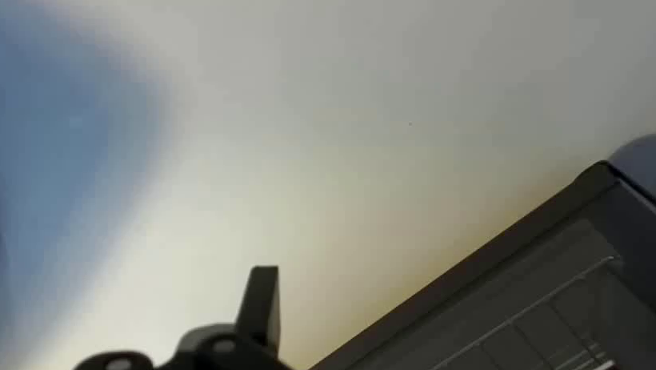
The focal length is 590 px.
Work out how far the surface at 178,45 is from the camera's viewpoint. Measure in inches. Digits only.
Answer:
14.8
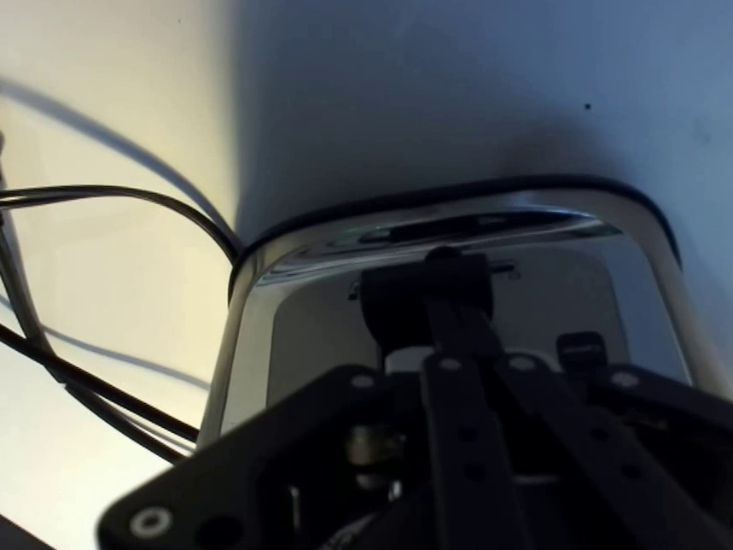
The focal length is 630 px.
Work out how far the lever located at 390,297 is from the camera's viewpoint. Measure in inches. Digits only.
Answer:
6.8
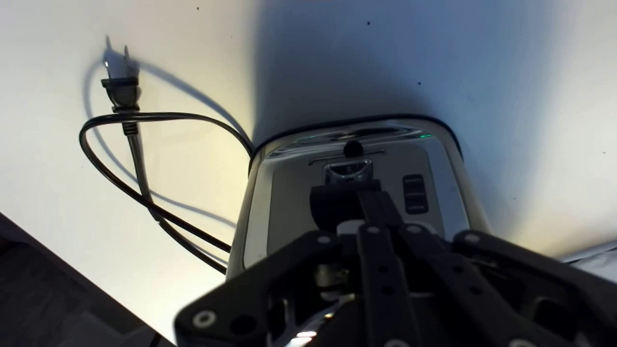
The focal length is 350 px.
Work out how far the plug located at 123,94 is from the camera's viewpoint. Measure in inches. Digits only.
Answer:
11.1
